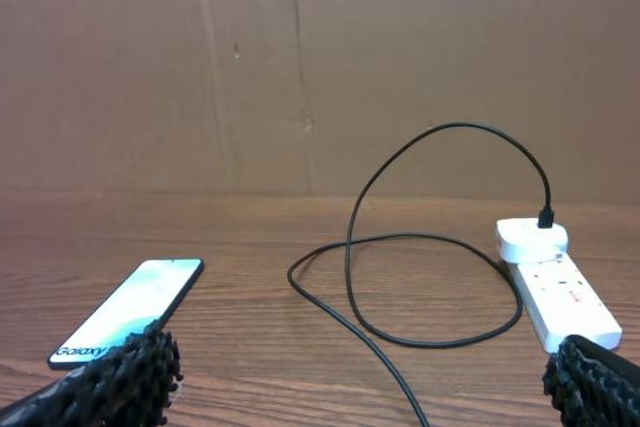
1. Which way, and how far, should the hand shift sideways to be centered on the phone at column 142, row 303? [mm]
Left by 234mm.
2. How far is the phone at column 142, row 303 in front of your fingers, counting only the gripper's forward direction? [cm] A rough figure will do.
24cm.
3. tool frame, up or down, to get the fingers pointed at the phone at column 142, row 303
Down.
